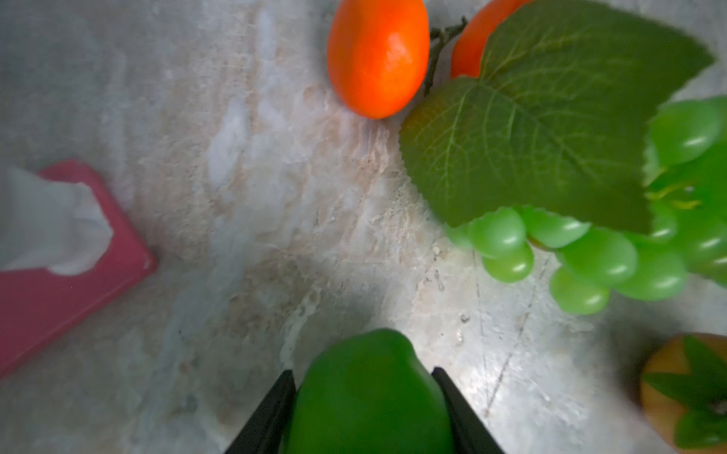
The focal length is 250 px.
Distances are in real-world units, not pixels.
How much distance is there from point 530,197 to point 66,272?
147mm

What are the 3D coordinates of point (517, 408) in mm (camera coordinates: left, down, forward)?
(-78, 80, 124)

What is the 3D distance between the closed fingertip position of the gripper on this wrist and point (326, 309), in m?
0.030

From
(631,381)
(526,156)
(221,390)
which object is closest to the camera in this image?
(526,156)

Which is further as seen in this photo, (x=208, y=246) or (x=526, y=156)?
(x=208, y=246)

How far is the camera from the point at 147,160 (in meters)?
0.106

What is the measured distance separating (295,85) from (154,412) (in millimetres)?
140

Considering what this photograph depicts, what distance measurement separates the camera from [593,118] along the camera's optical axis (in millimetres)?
67

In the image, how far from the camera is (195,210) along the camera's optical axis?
10.7 cm

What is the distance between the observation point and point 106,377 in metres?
0.099

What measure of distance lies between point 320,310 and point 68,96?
0.131 meters

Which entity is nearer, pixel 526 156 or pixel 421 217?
pixel 526 156

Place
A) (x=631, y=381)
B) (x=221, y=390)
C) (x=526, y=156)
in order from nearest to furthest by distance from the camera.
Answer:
(x=526, y=156)
(x=221, y=390)
(x=631, y=381)

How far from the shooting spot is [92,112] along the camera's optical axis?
0.340ft

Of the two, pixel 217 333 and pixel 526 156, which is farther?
pixel 217 333

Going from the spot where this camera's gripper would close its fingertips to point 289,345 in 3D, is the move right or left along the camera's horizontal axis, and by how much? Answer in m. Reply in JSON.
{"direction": "left", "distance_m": 0.029}

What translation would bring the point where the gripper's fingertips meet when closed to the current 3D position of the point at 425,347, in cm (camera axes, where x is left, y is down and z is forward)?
(-3.2, -0.1, 2.5)

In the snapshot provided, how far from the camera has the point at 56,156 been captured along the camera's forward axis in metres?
0.101

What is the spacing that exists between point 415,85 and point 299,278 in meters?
0.087

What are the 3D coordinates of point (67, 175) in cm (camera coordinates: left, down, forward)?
(10.6, -2.0, 9.3)

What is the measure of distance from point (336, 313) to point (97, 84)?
0.437 feet

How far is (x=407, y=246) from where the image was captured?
0.121 meters

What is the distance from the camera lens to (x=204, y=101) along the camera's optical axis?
4.35 inches

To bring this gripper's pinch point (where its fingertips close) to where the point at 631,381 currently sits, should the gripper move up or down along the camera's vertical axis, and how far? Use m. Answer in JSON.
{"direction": "down", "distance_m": 0.023}

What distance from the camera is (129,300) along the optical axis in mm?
101

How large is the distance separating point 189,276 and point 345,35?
10.6 centimetres

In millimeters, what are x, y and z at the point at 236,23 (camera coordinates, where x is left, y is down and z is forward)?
(55, -88, 115)
